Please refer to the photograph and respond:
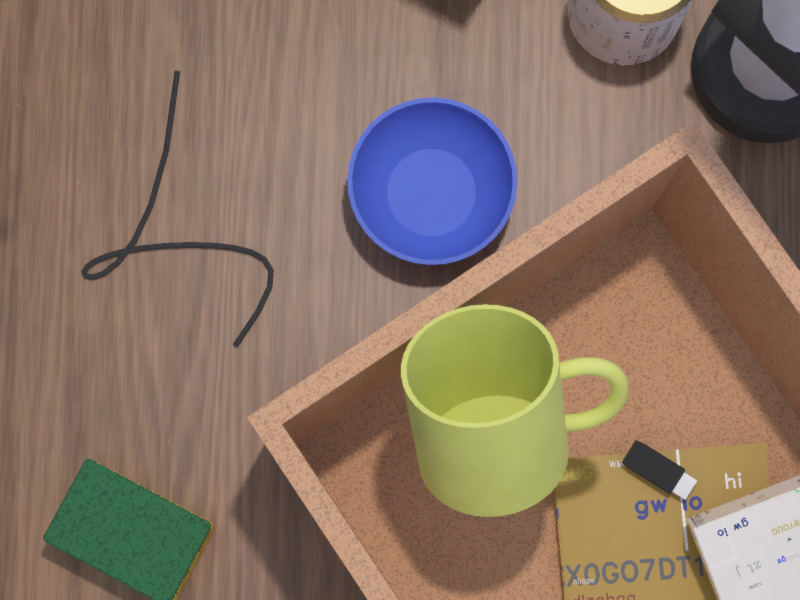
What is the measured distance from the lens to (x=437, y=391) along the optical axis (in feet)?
3.857

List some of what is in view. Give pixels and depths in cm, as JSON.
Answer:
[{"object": "mug", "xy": [490, 385], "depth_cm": 119.1}]

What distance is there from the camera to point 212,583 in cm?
128.9

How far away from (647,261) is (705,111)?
0.349ft

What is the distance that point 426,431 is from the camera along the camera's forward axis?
43.71 inches

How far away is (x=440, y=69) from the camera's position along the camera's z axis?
1.335 m

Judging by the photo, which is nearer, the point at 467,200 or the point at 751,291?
the point at 751,291

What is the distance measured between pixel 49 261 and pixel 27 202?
41mm

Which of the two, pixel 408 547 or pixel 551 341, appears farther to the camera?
pixel 408 547

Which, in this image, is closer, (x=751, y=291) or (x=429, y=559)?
(x=751, y=291)

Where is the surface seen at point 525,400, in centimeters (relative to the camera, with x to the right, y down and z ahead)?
(7.3, 5.8, 119.2)

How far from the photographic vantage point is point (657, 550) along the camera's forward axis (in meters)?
1.275

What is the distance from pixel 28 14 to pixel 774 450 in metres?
0.556

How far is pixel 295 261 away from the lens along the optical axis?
1.318 metres

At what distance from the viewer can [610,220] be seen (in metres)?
1.227

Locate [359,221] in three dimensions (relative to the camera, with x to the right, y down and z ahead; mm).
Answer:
(-25, -49, 1278)

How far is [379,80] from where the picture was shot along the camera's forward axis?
52.52 inches

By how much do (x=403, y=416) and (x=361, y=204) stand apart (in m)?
0.136
